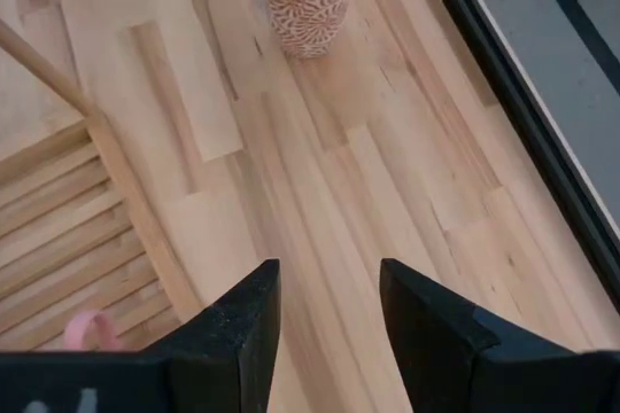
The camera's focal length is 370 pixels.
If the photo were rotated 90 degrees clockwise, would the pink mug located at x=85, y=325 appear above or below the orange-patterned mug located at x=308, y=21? Above
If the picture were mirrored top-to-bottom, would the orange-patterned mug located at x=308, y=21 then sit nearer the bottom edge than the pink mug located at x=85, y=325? Yes
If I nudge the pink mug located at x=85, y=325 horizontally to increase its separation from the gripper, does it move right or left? Left
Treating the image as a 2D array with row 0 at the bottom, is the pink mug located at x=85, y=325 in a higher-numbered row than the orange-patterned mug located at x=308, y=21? No
